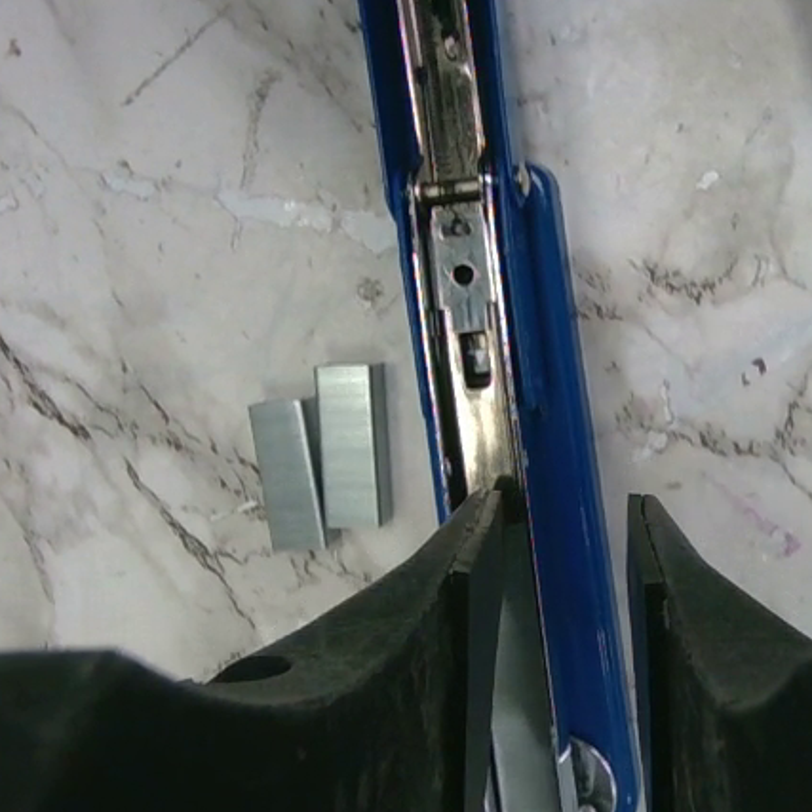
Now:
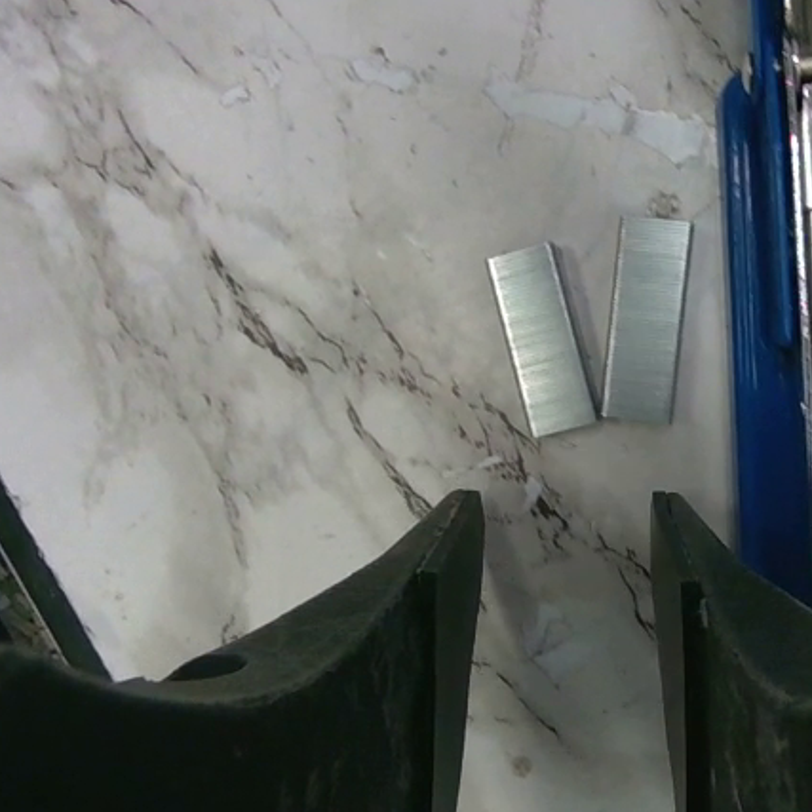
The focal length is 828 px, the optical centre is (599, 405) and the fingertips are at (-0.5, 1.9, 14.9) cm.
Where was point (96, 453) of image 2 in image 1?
out of view
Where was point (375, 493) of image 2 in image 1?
[155, 535]
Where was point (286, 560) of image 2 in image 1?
[86, 595]
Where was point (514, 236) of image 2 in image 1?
[250, 319]
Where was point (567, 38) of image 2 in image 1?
[280, 151]
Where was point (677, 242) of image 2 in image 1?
[382, 320]
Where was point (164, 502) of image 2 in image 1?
out of view
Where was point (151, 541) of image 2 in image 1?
out of view
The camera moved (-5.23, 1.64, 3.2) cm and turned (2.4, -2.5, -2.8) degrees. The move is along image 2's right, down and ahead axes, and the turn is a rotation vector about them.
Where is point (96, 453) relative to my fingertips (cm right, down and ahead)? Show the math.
In image 1: out of view, so can't triangulate
Depth by eye ~ 16.8 cm
Right of the camera = (x - centre x) * depth / focal length = (96 - 599) * 16.8 / 828 = -10.2 cm
Down from the camera = (y - centre y) * depth / focal length = (453 - 405) * 16.8 / 828 = 1.0 cm
Offset = (right, down, depth) - fingertips = (-10.2, 1.0, 16.8) - (-0.5, 1.9, 14.9) = (-9.7, -0.9, 1.9) cm
Would closing now pinch that exact spot? no
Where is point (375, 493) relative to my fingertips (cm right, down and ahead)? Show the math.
In image 1: (155, 535)
Lens distortion: small
Corrected for the turn = (155, 535) rotated by (-2.4, 2.5, 2.8) degrees = (191, 547)
Parallax in x = 191 - 375 = -184 px
Pixels from centre = 191 - 599 = -408 px
Depth = (focal length * move right - pixels from centre * move ahead) / parallax = (828 * (-5.23) - (-408) * 3.2) / (-184) = (-4330.44 - (-1305.6)) / (-184) = -3024.84 / (-184) = 16.4 cm
Right of the camera = (x - centre x) * depth / focal length = (375 - 599) * 16.4 / 828 = -4.4 cm
Down from the camera = (y - centre y) * depth / focal length = (493 - 405) * 16.4 / 828 = 1.7 cm
Offset = (right, down, depth) - fingertips = (-4.4, 1.7, 16.4) - (-0.5, 1.9, 14.9) = (-3.9, -0.2, 1.5) cm
Would closing now pinch that exact spot? maybe
